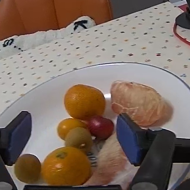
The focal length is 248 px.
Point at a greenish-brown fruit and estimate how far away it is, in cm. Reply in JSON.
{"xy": [79, 138], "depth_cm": 20.5}
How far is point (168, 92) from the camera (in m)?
0.21
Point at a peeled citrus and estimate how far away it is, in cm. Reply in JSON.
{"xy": [142, 103], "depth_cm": 21.1}
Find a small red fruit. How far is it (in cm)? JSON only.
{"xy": [100, 126], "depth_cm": 21.8}
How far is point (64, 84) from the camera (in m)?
0.29
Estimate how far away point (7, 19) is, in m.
0.86
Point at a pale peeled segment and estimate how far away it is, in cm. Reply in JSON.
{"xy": [109, 164], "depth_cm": 17.3}
